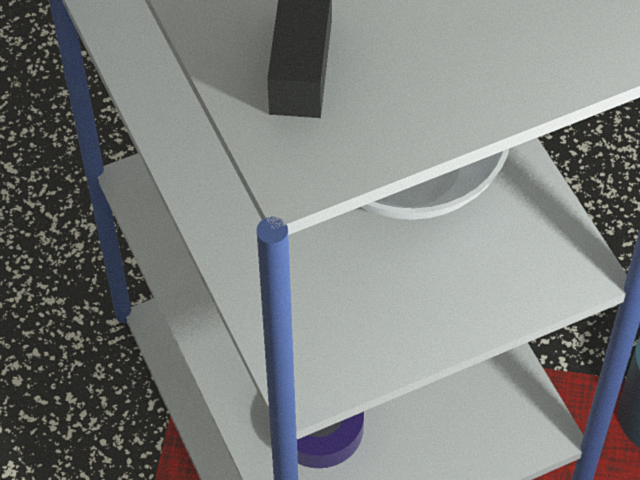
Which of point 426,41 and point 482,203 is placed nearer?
point 426,41

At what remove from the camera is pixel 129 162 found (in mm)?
1254

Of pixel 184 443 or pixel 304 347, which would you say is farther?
pixel 184 443

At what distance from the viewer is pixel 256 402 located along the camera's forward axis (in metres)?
1.151

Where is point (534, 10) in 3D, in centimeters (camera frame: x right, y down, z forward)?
(9.9, -10.6, 81.0)

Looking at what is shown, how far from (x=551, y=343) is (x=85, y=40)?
1.725 ft

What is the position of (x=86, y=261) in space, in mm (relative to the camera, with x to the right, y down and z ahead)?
(-195, 18, 1459)

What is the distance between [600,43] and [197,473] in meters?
0.654

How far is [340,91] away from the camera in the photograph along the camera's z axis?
78.5cm

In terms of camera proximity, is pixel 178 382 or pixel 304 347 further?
pixel 178 382

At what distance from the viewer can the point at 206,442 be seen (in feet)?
4.451

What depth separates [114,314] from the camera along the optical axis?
4.697 ft

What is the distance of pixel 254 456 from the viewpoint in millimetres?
1130

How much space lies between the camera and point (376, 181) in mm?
759

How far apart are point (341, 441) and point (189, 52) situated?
15.30 inches

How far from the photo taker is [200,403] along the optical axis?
54.13 inches

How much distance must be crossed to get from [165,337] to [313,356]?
0.482m
